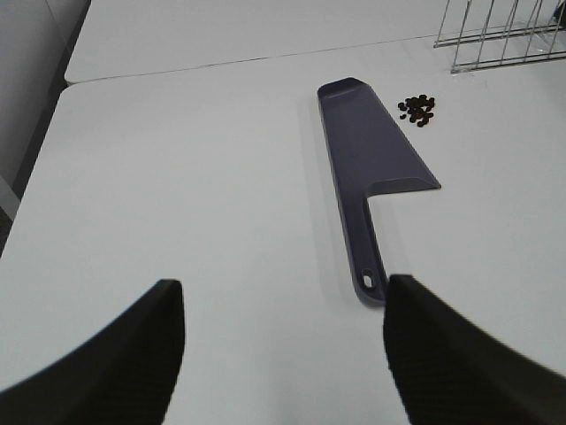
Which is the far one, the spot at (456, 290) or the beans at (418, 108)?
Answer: the beans at (418, 108)
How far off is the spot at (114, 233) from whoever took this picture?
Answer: 46.9 cm
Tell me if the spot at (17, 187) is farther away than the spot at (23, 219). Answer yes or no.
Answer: yes
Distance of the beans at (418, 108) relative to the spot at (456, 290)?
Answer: 26.9 cm
